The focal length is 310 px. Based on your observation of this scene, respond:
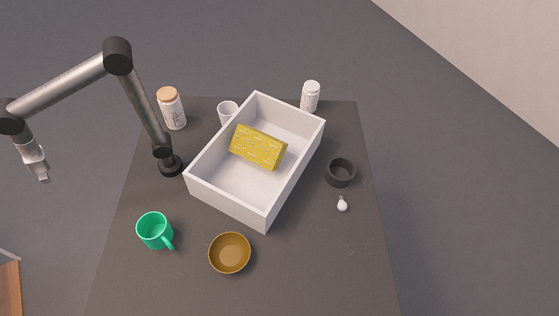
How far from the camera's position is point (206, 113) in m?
1.121

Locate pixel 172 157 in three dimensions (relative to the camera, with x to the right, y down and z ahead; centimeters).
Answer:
(-31.8, -0.3, 91.7)

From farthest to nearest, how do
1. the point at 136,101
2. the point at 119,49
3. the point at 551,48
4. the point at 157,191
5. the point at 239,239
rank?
the point at 551,48, the point at 157,191, the point at 239,239, the point at 136,101, the point at 119,49

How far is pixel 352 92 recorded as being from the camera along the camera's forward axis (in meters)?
2.492

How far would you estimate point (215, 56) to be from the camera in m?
2.661

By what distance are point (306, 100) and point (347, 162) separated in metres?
0.271

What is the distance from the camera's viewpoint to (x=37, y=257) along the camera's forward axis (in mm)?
1636

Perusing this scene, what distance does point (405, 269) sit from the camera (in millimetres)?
1703

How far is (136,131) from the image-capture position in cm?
215.2

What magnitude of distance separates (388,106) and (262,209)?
6.043 feet

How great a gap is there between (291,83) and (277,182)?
168.9cm

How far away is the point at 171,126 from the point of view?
1050mm

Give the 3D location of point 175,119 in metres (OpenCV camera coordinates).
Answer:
(-0.343, -0.127, 1.023)

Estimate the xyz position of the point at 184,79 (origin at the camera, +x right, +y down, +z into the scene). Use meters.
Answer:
(-0.761, -0.624, 2.472)

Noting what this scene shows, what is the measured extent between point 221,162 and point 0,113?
0.542 meters

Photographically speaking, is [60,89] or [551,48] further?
[551,48]

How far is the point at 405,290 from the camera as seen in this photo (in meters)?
1.639

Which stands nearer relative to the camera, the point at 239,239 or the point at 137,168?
the point at 239,239

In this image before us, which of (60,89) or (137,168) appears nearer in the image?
(60,89)

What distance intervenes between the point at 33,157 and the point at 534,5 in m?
2.857

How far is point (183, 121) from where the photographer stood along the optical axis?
3.467ft

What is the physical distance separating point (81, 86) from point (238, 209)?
0.450 metres

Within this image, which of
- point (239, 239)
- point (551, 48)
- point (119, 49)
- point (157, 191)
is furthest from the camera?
point (551, 48)
